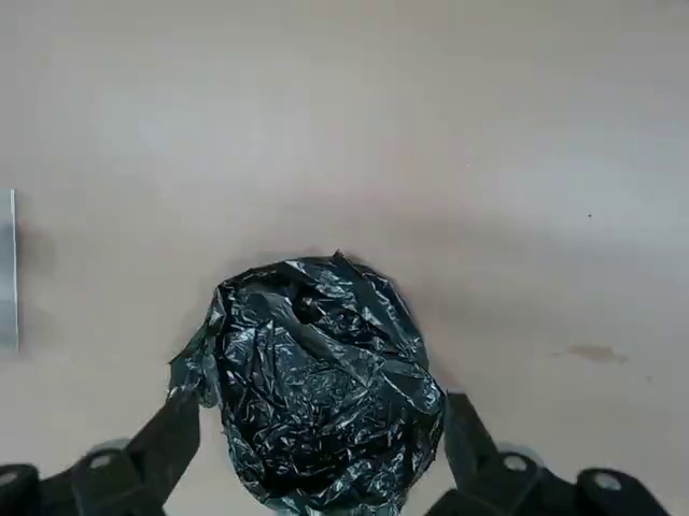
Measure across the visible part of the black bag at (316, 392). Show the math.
Physical span ~ 31.0 cm
Opposite edges: (231, 456), (411, 322)
Span in pixels = sqrt((411 - 231)**2 + (456 - 322)**2) = 224 px
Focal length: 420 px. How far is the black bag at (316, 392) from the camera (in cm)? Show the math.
Depth = focal length * physical span / span in pixels = 420 * 31.0 / 224 = 58.1 cm
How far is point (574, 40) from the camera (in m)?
0.500
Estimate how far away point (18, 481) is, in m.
0.092
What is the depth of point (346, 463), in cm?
57.4
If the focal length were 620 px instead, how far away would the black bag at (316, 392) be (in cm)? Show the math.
Depth = focal length * physical span / span in pixels = 620 * 31.0 / 224 = 85.8 cm
